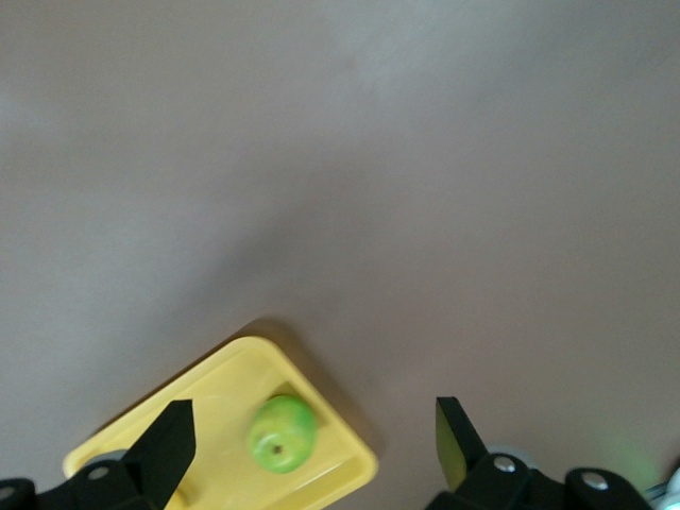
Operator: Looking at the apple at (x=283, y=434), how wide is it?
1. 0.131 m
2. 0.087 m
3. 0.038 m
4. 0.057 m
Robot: 2. 0.087 m
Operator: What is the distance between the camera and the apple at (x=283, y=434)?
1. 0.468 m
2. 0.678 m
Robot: 1. 0.468 m
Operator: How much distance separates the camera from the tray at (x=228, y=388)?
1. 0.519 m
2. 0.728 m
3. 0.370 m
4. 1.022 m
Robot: 1. 0.519 m
